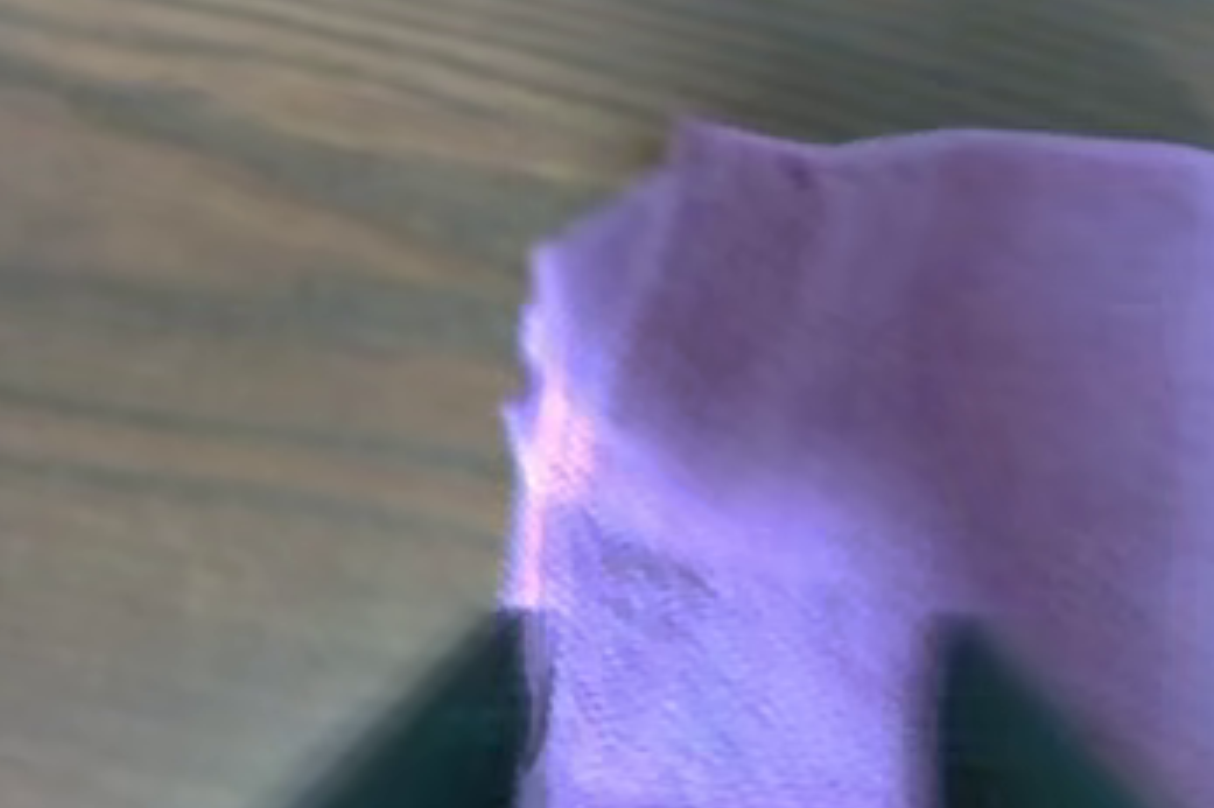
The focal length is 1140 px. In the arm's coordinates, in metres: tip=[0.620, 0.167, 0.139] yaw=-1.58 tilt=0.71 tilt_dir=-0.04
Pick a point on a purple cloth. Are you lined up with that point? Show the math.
Purple cloth: at (911, 400)
Going straight down, the gripper lands at: (698, 610)
Gap right in the image ≈ 0.038 m
Gap up in the image ≈ 0.037 m
Image right, in the arm's axes = (cos(yaw), sin(yaw)) = (cos(-1.58), sin(-1.58)) = (-0.009, -1.000)
Image up, in the arm's axes = (-sin(yaw), cos(yaw)) = (1.000, -0.009)
Move = gap right · image right + gap up · image up = 0.038 · (-0.009, -1.000) + 0.037 · (1.000, -0.009) = (0.037, -0.038) m
Goal = tip + move = (0.620, 0.167) + (0.037, -0.038) = (0.657, 0.129) m
Distance to move = √(0.037² + (-0.038)²) = 0.053 m
Lined up (within 0.02 m)? 0.053 ≥ 0.02, so no
